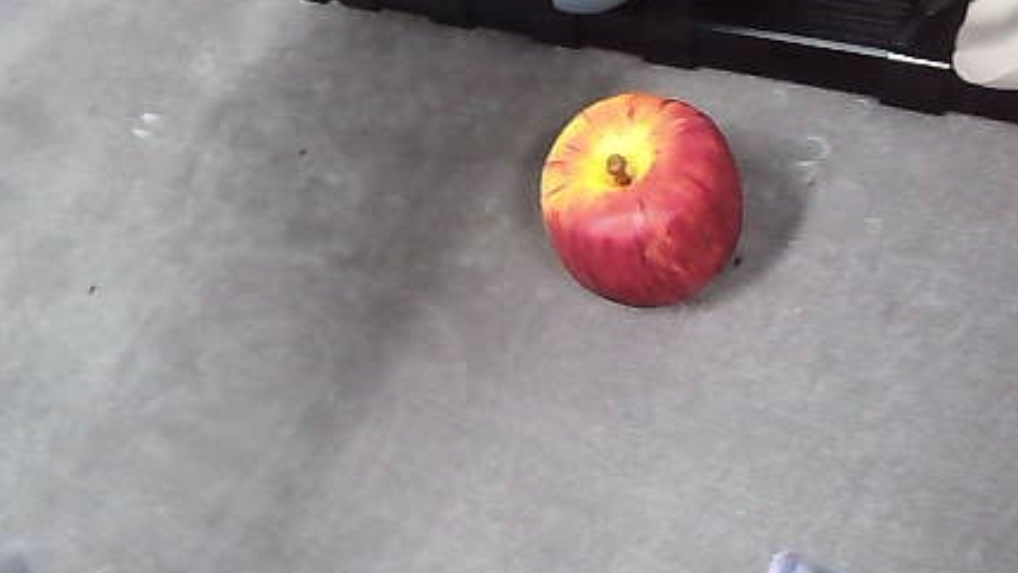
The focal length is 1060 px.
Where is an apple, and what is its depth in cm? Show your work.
Position in the image: (645, 197)
Opposite edges: (641, 93), (641, 306)
Size in pixels = 306 - 93 = 213 px
Actual size ≈ 7.5 cm
Distance from the camera = focal length · actual size / size in pixels = 1060 · 7.5 / 213 = 37.3 cm
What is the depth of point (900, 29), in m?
0.407
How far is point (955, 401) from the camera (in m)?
0.353
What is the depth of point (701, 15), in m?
0.439
